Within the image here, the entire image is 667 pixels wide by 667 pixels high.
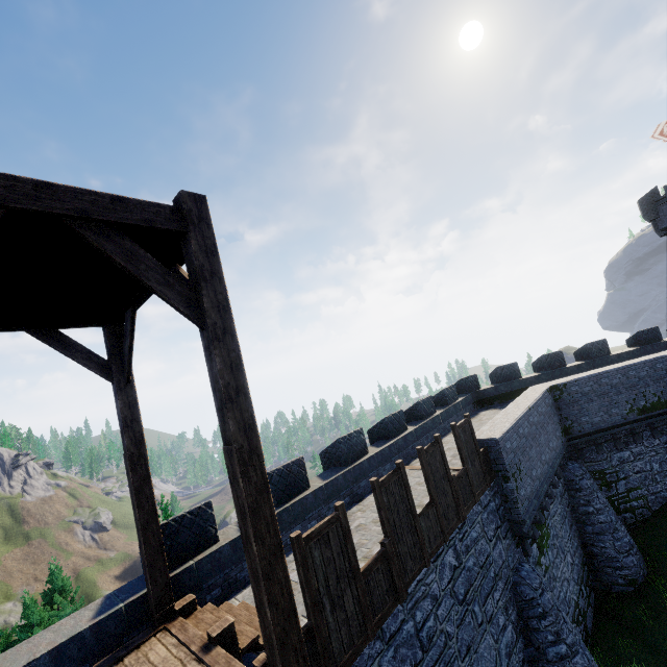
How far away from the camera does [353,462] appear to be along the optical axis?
11.7 meters

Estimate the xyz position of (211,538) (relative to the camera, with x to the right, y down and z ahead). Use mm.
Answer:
(-2857, 4778, 7781)

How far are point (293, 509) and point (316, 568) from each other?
13.9 ft

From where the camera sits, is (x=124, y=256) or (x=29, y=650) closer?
(x=124, y=256)

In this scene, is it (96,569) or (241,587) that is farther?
(96,569)

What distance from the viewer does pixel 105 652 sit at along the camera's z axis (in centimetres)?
585

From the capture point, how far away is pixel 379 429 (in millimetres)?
13945

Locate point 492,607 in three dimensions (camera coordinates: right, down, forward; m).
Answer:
(4.08, 7.02, 8.55)

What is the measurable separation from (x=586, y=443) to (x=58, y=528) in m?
102

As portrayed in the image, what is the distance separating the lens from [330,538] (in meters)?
5.54

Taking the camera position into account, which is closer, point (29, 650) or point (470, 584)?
point (29, 650)

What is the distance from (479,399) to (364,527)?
45.3 ft

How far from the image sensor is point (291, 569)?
26.0 ft

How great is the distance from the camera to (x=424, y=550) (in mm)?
7090

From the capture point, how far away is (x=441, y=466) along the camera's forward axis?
27.8ft

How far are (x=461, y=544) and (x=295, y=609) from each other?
6356 millimetres

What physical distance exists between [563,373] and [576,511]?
8256 millimetres

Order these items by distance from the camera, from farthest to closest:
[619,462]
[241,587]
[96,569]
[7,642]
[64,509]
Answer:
1. [64,509]
2. [96,569]
3. [7,642]
4. [619,462]
5. [241,587]

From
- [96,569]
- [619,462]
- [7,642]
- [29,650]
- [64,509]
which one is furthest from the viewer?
[64,509]

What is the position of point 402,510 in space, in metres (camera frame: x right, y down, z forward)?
(1.45, 3.71, 7.00)

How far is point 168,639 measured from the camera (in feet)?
18.0

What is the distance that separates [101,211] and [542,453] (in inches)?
606

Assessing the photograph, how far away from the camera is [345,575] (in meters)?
5.55
